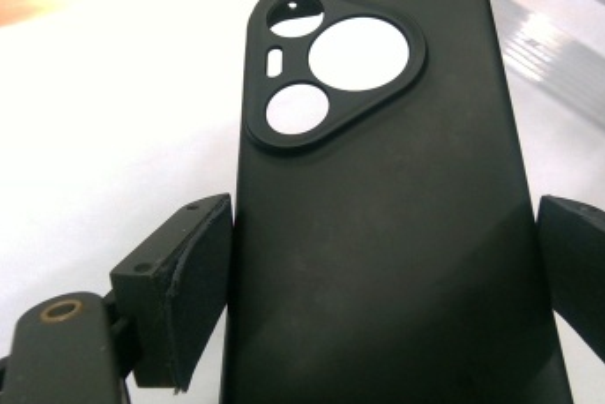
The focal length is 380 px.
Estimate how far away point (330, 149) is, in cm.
9.3
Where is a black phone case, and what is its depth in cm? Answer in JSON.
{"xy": [392, 329], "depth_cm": 7.7}
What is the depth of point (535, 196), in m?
0.240
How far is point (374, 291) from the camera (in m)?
0.080
